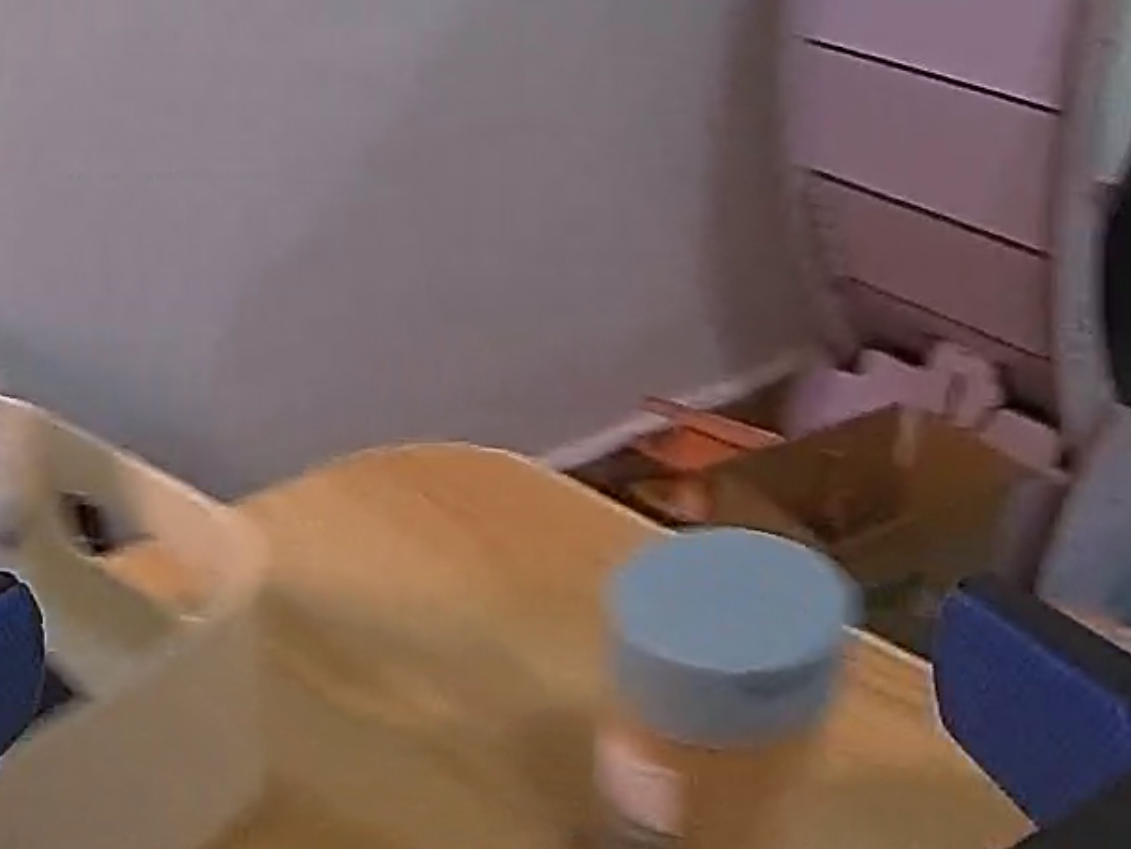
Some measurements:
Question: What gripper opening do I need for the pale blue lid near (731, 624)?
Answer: Somewhere near 1.5 in.

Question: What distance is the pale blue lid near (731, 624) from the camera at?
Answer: About 9.0 in from the camera.

